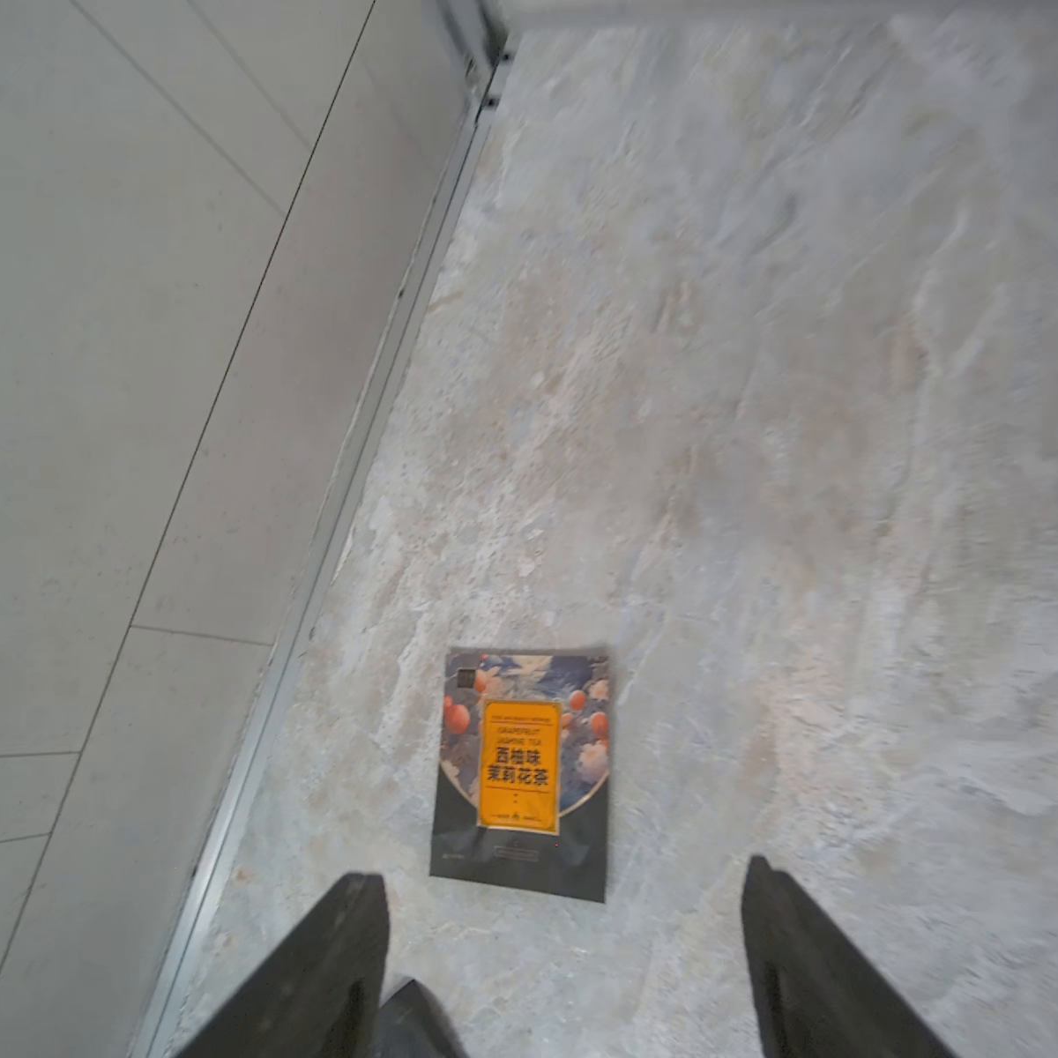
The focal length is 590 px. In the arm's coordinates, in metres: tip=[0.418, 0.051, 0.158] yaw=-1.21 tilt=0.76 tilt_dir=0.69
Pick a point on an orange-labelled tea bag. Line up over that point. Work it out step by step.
Orange-labelled tea bag: at (521, 770)
Spot straight below the gripper: (680, 783)
Gap right in the image ≈ -0.066 m
Gap up in the image ≈ 0.004 m
Image right, in the arm's axes = (cos(yaw), sin(yaw)) = (cos(-1.21), sin(-1.21)) = (0.353, -0.936)
Image up, in the arm's axes = (-sin(yaw), cos(yaw)) = (0.936, 0.353)
Move = gap right * image right + gap up * image up = -0.066 * (0.353, -0.936) + 0.004 * (0.936, 0.353) = (-0.020, 0.063) m
New position = tip + move = (0.418, 0.051) + (-0.020, 0.063) = (0.398, 0.114) m
Length of the move = sqrt((-0.020)^2 + 0.063^2) = 0.066 m
Lined up already (within 0.02 m)? 0.066 >= 0.02, so no
